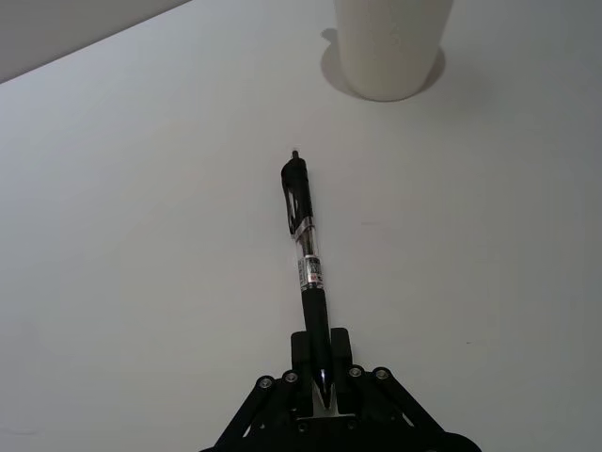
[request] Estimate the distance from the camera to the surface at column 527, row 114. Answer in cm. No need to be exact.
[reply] 24 cm
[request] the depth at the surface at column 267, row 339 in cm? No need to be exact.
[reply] 18 cm
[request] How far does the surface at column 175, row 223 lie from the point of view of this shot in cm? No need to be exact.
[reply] 20 cm
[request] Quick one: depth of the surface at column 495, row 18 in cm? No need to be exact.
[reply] 29 cm
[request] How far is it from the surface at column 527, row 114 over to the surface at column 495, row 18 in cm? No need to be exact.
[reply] 10 cm
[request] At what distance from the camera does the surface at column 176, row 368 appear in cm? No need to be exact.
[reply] 17 cm
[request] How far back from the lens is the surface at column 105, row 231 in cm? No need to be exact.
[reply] 20 cm
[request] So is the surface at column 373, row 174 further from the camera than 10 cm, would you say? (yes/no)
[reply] yes
